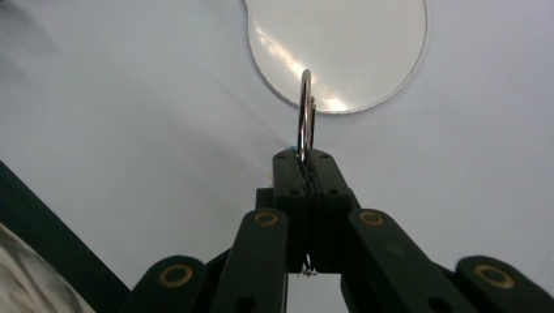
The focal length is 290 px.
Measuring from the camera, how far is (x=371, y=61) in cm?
26.9

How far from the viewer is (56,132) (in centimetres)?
29.6

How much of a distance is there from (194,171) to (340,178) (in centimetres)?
22.7

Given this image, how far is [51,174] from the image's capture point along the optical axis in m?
0.299

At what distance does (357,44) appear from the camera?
269 mm

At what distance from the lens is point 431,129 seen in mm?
280

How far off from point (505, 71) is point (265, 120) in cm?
23.8

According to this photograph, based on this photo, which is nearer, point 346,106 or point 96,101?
point 346,106

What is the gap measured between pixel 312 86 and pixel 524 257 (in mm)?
271

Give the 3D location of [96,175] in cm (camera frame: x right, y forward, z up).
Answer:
(-19.0, 29.7, -2.0)

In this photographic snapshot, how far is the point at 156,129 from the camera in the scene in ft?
0.957

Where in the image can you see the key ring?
[305, 114]

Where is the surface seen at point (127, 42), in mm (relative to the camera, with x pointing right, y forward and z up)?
(-153, 289, 117)

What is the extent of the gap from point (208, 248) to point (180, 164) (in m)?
0.091

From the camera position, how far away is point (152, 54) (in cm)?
28.9

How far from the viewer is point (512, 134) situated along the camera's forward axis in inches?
10.90

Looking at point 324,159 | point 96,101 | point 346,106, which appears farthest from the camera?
point 96,101

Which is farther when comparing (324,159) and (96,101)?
(96,101)
